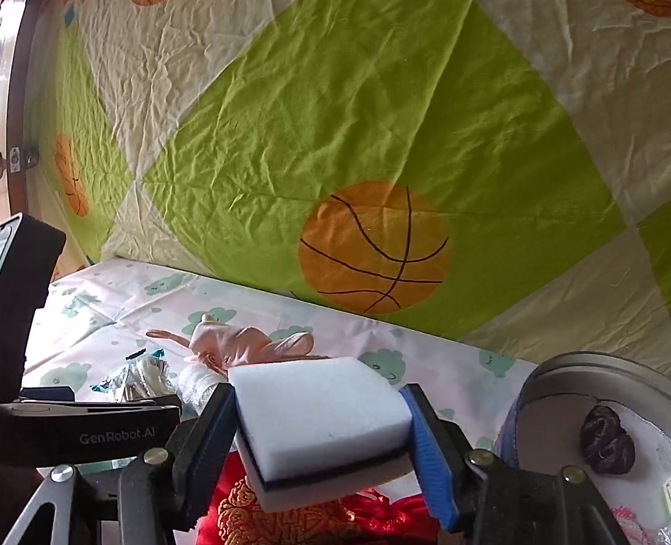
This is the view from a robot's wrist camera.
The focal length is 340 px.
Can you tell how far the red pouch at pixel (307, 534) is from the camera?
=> 11.5 centimeters
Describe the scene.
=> A black gripper holds a white block with a dark layer above a table covered in a white cloth with green prints. A red pouch with gold decoration, some pink fabric and a shiny wrapper lie on the table, and a round tin with a dark bundle inside is on the right. Behind them hangs a green and cream patterned fabric.
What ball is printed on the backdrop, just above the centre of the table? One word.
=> Basketball
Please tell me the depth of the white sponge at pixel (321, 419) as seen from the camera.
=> 9.8 centimeters
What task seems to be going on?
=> Gripping a white sponge-like block
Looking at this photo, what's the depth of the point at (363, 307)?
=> 36.7 centimeters
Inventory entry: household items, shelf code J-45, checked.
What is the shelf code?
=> J-45
